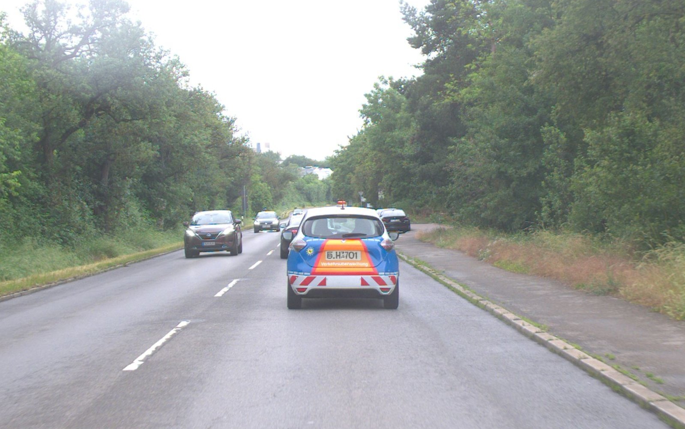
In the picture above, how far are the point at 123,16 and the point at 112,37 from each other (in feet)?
5.24

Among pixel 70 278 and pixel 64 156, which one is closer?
pixel 70 278

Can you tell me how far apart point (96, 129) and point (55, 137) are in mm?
8135

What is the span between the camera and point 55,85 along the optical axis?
53493mm

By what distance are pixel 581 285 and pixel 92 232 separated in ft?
102

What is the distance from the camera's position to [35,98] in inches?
2136

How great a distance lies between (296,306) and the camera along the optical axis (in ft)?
75.5

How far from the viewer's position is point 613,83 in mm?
23587

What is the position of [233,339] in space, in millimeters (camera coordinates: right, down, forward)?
(-1267, 1446, 17041)

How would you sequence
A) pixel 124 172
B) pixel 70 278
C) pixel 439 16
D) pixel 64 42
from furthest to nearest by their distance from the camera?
pixel 124 172
pixel 439 16
pixel 64 42
pixel 70 278

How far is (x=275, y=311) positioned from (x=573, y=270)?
839 centimetres

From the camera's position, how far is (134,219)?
6525cm

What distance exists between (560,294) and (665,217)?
160 inches

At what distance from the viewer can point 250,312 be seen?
20.9 meters

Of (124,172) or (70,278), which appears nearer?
(70,278)

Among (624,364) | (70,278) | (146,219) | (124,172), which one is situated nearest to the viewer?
(624,364)

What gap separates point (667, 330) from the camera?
16.9 meters

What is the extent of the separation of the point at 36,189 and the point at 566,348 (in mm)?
37216

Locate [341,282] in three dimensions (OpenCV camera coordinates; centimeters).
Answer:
(-1, 96, 2110)

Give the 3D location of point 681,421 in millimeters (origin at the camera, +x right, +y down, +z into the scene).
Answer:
(2398, 1457, 10368)

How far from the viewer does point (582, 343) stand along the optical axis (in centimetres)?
1568

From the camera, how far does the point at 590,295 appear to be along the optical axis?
75.7ft

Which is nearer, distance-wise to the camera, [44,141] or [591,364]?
[591,364]
